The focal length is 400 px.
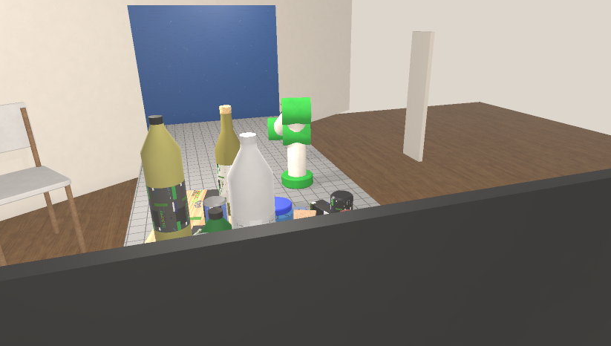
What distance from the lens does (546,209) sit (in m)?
0.400

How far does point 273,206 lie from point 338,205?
0.601ft

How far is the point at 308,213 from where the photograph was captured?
1052mm

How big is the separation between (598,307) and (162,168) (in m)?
0.814

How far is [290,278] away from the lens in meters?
0.332

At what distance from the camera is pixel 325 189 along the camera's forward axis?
127.5cm

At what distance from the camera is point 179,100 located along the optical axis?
2099mm

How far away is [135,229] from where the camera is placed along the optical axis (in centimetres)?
105.0

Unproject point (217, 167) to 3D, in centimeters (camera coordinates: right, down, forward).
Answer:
(-23.7, -1.5, 107.0)

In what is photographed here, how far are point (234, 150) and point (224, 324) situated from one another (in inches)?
29.66

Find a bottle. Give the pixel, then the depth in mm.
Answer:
[165, 183], 901 mm

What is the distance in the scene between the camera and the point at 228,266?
31.0 cm

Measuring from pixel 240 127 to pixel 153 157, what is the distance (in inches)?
46.88

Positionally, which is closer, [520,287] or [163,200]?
[520,287]

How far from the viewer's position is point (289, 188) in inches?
50.77

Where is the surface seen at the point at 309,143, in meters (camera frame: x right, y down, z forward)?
(0.012, -0.093, 1.255)

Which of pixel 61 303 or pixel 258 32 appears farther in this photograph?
pixel 258 32

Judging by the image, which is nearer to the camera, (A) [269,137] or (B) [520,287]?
(B) [520,287]
